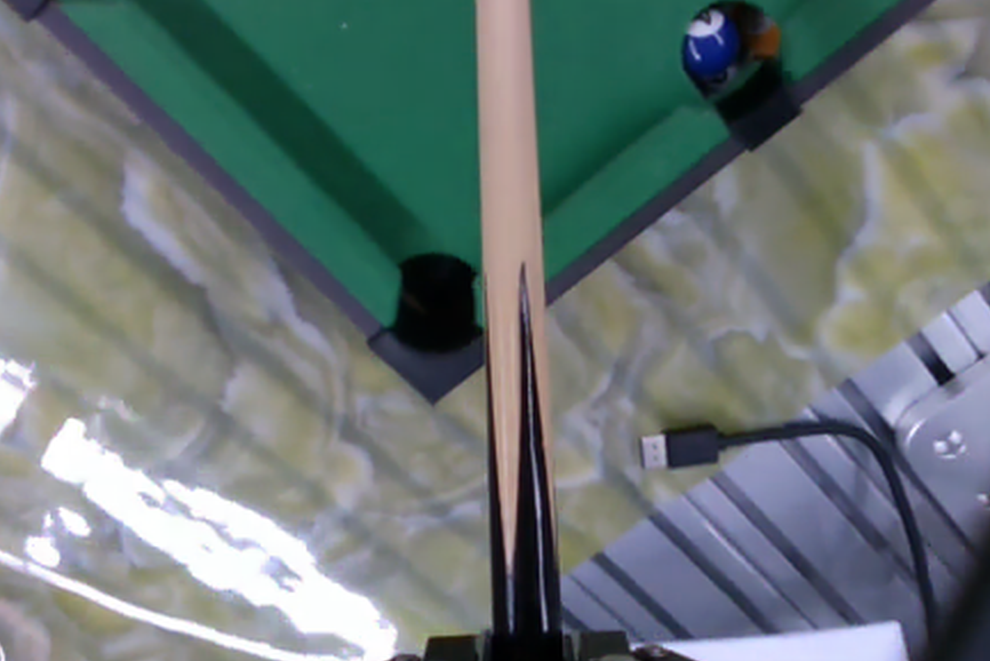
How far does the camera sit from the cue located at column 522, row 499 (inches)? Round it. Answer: 7 in
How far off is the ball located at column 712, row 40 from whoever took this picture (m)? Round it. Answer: 0.38 m
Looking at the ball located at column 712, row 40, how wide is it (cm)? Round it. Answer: 2 cm
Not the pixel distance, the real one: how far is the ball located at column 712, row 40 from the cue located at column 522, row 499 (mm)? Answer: 264 mm
